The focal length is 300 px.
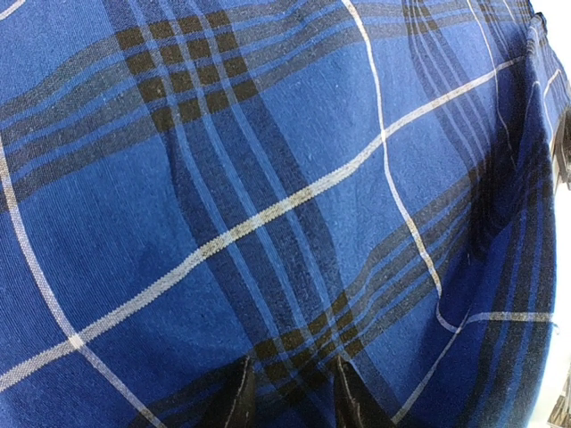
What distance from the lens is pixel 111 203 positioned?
0.065 meters

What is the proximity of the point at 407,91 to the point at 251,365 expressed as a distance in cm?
11.6

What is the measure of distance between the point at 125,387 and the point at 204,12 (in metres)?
0.115

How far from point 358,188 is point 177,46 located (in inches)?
2.82

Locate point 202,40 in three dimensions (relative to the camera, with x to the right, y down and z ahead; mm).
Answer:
(-27, -55, 78)

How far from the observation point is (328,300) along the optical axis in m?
0.093

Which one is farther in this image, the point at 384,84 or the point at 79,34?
the point at 384,84

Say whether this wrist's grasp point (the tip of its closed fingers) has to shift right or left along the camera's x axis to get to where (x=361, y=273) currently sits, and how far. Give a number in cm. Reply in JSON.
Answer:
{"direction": "right", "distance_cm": 2.3}

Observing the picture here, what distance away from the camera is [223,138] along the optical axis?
80mm

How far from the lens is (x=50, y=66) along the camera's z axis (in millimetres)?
58

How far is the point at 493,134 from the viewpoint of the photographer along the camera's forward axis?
141 millimetres

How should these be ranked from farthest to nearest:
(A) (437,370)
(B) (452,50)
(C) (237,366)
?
(B) (452,50)
(A) (437,370)
(C) (237,366)

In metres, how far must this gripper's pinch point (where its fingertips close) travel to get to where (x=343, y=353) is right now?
0.019

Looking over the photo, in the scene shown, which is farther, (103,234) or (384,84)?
(384,84)

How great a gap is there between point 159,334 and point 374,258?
7.4cm

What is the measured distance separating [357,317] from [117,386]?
81 mm

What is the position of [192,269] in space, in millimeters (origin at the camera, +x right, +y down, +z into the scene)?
(-26, 13, 76)

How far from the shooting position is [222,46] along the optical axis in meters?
0.080

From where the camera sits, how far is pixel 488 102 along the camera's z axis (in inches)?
5.53

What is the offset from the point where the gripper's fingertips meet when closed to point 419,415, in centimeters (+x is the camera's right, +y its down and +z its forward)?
(5.1, 2.6, 0.4)

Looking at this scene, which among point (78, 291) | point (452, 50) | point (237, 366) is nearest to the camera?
point (78, 291)

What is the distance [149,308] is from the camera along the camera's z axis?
0.230 feet

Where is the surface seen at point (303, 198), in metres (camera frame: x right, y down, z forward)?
(0.004, -0.006, 0.087)

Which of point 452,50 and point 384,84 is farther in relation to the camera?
point 452,50

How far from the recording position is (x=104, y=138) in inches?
2.51

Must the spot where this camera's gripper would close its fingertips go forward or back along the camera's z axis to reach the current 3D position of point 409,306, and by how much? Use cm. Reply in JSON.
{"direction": "forward", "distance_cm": 2.1}
